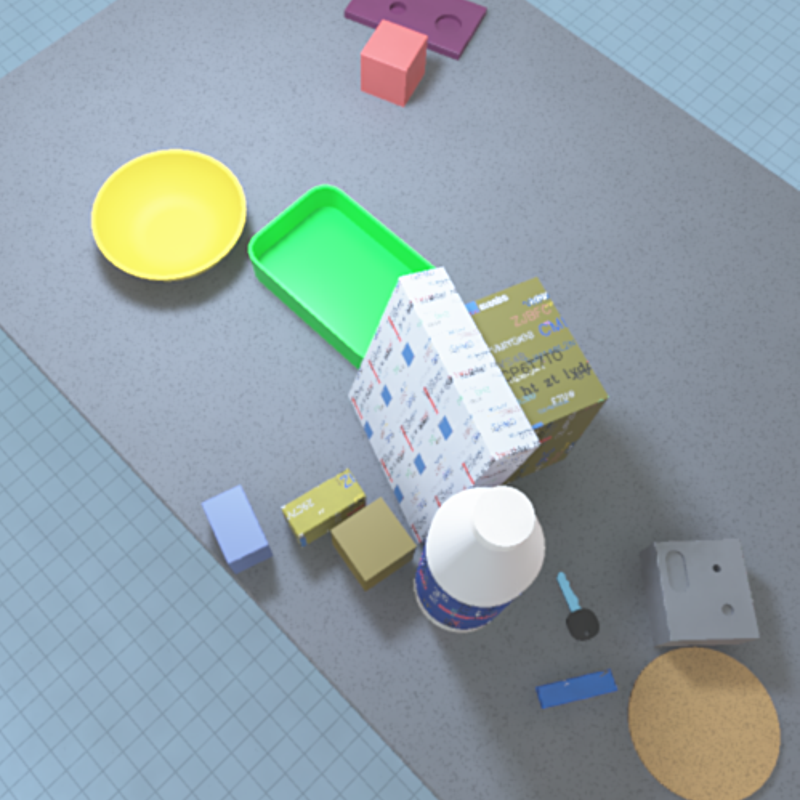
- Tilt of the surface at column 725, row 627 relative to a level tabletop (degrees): 0
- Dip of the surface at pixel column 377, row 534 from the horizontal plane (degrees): 0
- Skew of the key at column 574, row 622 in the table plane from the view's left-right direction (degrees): 69
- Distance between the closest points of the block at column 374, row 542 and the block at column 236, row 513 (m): 0.04
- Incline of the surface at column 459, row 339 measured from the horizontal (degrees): 14
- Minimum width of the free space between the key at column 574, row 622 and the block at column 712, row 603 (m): 0.04
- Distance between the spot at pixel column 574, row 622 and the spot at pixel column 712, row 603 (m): 0.09
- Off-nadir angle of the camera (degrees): 23
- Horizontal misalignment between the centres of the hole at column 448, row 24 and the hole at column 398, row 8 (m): 0.05
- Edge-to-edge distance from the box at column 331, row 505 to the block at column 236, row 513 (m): 0.02
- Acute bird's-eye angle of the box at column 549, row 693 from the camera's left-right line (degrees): 14
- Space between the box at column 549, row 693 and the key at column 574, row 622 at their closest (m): 0.02
